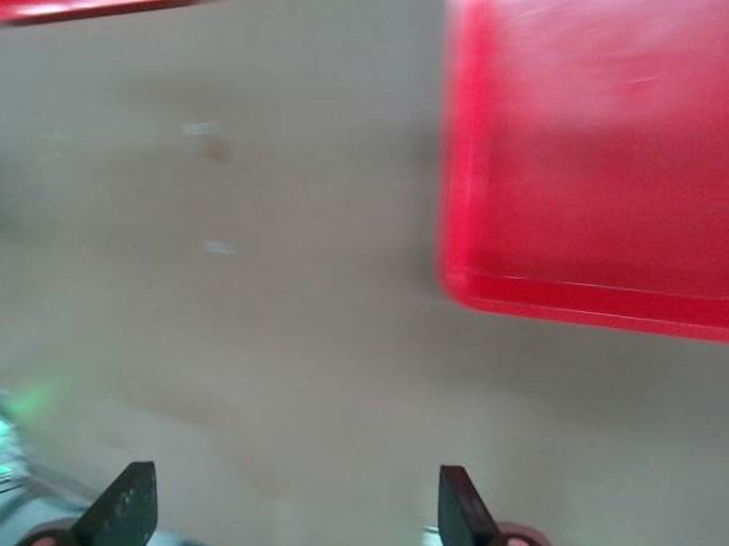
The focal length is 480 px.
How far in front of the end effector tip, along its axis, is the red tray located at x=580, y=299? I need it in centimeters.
25.0 cm

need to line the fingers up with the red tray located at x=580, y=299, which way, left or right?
right

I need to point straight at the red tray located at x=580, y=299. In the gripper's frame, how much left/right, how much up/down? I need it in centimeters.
22.4 cm to the right and 3.2 cm up

